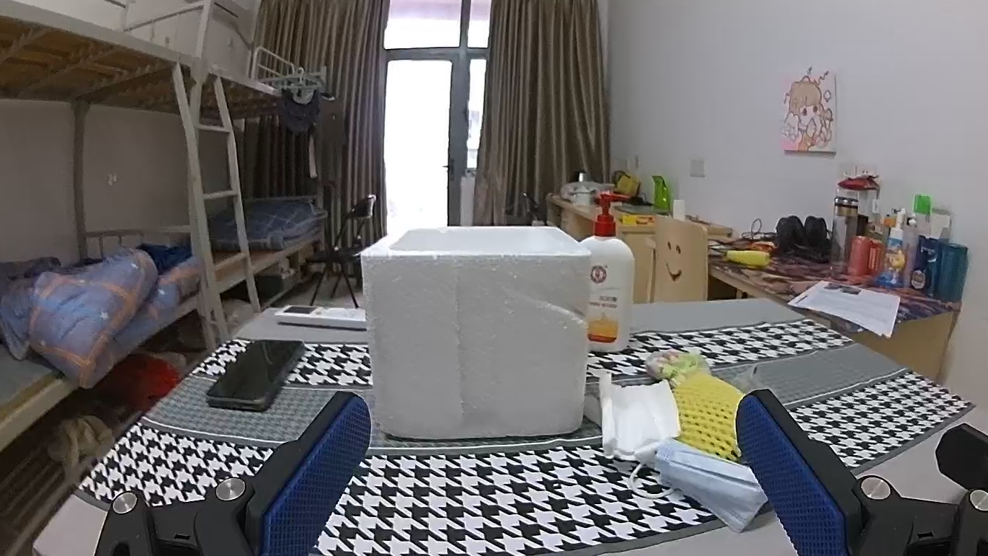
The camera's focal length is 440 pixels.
Suppose the image is mirrored so that its top and bottom trade places. Is the black phone then on the right or left side?
A: left
B: right
A
Would moving the gripper rightward in the image take it from the black phone toward the lotion pump bottle near (609, 285)?
A: yes
B: no
A
Along the image's horizontal, which way should someone push the white mask near (634, 418) to move it toward the white remote, left or right?
A: left
B: right
A
Would someone who claims the white remote lies right of the image centre be mistaken?
A: yes
B: no
A
To get rid of the small colourful packet near (675, 363) with a single half-width crop, which side should I cut away, left or right?
A: left
B: right
B
